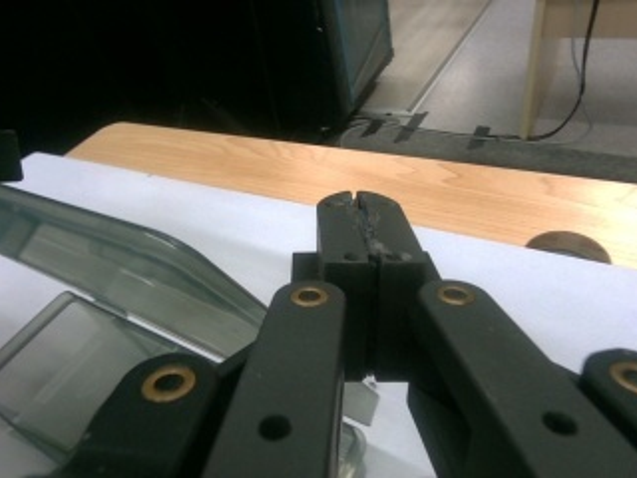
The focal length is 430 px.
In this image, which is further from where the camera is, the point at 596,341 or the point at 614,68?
the point at 614,68

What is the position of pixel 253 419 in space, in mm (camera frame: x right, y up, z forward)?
(-7, -21, 49)

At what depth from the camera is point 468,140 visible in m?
1.55

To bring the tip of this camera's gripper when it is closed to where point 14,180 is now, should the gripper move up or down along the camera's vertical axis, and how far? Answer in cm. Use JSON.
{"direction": "up", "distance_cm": 3.4}

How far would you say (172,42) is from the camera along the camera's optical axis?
1.17m

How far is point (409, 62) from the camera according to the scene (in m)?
2.07

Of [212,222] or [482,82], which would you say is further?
[482,82]

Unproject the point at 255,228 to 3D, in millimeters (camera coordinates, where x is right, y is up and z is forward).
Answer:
(-47, 8, 326)

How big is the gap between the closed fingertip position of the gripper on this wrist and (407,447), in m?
0.12

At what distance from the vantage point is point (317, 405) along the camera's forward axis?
5.1 cm

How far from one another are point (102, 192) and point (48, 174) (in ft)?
0.31

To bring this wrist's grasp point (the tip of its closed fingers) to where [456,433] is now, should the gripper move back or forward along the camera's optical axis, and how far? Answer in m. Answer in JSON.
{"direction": "back", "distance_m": 0.044}

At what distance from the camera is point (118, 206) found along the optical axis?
38.6 cm

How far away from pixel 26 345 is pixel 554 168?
147.4cm

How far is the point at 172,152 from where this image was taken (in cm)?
47.9

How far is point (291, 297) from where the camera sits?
2.93 inches

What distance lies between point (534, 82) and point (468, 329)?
1.55 meters

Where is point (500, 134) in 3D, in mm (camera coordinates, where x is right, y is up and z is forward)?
(647, 371, 1525)

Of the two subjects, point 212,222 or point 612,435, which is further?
point 212,222

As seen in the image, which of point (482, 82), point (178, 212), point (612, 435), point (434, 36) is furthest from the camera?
point (434, 36)

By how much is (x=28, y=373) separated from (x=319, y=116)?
1.44 m

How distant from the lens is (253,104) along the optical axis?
1346mm

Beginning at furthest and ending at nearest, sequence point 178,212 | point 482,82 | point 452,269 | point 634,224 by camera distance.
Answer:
point 482,82, point 178,212, point 634,224, point 452,269

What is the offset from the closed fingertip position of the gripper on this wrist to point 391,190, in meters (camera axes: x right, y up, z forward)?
(0.050, 0.047, 0.245)

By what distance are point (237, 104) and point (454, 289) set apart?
1358 millimetres

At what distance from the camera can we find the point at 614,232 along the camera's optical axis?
0.28 m

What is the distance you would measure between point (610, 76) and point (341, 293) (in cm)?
204.3
